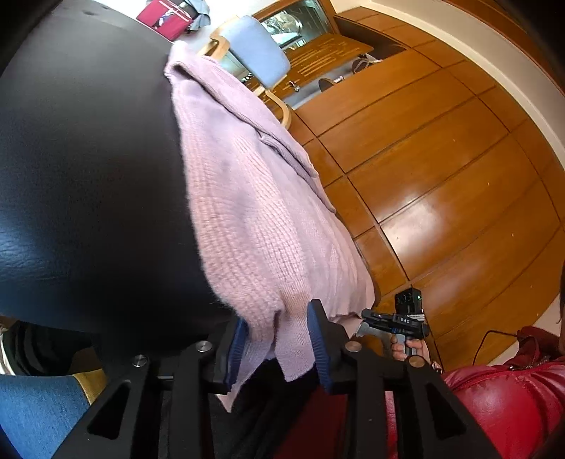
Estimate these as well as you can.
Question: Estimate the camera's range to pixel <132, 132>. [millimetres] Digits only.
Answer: 89

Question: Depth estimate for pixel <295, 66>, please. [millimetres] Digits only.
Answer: 1915

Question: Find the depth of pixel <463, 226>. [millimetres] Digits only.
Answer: 928

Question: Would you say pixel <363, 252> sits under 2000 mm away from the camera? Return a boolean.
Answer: true

